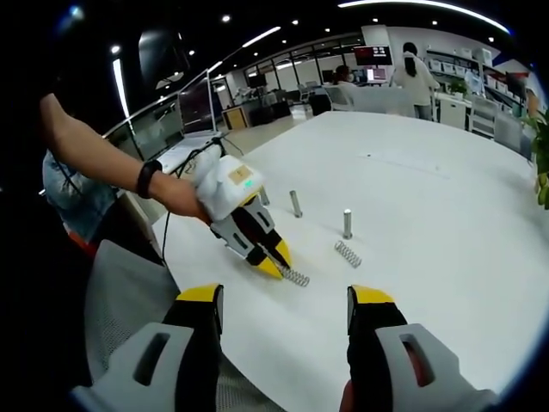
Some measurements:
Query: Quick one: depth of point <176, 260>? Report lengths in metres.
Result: Approximately 0.366 metres.
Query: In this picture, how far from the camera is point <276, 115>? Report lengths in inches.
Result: Approximately 190.4 inches.
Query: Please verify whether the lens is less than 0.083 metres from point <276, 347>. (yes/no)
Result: No.
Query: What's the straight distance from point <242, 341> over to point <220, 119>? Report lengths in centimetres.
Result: Approximately 630.7 centimetres.
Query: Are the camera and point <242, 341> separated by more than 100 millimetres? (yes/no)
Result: Yes.
